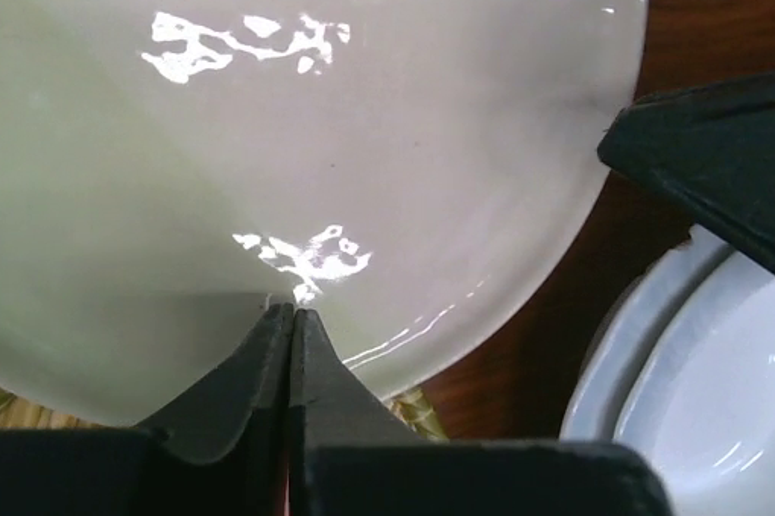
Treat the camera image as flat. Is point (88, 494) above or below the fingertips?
below
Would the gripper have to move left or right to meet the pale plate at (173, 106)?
left
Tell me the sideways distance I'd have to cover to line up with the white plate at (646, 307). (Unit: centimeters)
right: 10.0
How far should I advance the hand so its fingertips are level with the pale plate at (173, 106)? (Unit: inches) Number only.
1.4
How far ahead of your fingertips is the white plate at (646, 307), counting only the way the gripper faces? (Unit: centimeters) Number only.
1.4
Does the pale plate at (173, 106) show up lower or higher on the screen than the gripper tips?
higher
